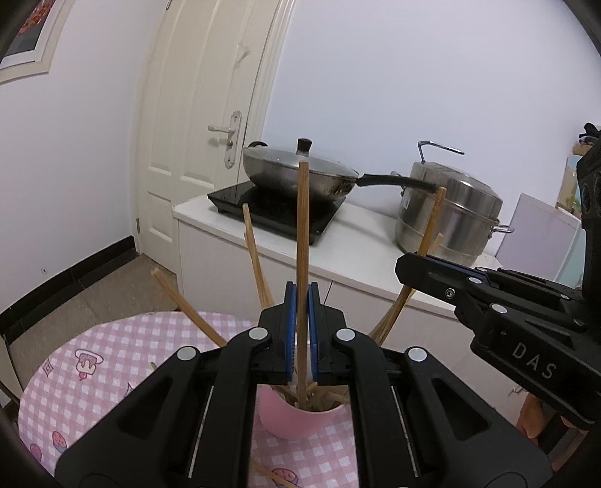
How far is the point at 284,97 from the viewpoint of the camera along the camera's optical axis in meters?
0.780

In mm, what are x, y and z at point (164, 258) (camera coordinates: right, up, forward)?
(-916, -172, 1347)

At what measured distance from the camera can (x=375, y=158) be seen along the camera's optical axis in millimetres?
768

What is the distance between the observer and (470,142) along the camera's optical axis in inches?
24.53

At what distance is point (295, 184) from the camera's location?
50.4 centimetres

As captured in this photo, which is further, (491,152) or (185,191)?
(185,191)

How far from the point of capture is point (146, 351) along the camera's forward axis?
0.231m

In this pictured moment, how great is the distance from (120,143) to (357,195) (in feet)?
4.528

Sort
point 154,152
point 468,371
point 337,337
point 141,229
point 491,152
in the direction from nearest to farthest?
point 337,337, point 468,371, point 491,152, point 154,152, point 141,229

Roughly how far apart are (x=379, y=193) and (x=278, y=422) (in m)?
0.784

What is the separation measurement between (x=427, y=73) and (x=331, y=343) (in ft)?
2.937

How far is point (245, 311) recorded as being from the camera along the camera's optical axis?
0.513 metres

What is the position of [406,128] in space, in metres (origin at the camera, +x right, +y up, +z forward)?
(0.361, 0.360, 0.694)

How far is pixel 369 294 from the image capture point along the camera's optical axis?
1.321 feet

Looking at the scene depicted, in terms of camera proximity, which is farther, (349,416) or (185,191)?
(185,191)

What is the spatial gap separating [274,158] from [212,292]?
35.0 cm

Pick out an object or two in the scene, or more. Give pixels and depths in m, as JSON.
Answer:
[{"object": "pink checked tablecloth", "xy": [124, 357], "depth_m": 0.208}, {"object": "pink plastic cup", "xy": [297, 419], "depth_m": 0.147}]

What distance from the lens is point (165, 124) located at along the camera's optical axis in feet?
3.225
